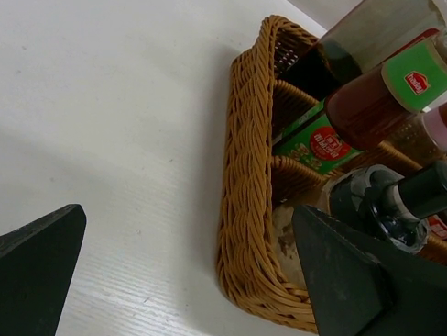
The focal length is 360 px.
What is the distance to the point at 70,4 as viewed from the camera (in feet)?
1.000

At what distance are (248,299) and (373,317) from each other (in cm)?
16.7

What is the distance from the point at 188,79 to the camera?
1.127ft

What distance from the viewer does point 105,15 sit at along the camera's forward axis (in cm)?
32.1

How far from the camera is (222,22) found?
42.2 cm

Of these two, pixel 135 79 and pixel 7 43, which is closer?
pixel 7 43

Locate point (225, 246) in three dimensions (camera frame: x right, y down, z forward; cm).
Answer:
(0.1, 5.7, 26.2)

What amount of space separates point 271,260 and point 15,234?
0.503 ft

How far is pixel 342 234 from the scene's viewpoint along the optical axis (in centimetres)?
10.8

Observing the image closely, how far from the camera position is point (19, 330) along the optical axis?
0.094 m

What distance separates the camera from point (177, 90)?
1.080ft

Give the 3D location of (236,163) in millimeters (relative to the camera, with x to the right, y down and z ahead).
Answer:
(10, -3, 294)

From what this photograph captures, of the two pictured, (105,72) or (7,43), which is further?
(105,72)

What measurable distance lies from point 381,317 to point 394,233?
13.0 cm

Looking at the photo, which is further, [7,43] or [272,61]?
[272,61]

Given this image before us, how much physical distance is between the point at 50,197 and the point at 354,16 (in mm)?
292

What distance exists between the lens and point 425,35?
0.947 ft
